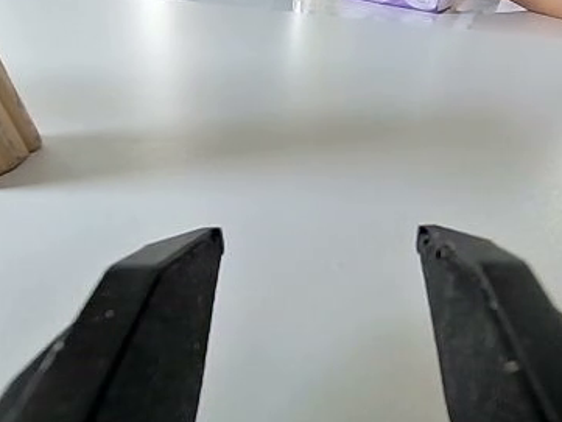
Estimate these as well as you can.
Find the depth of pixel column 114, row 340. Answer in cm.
~6.3 centimeters.
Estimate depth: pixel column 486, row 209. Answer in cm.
~20.5 centimeters.
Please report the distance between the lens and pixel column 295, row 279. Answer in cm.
~15.7 centimeters.
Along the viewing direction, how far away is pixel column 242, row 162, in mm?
~224 millimeters.
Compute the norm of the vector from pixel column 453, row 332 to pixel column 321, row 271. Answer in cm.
~8.5 centimeters.
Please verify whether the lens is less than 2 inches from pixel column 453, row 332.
No.
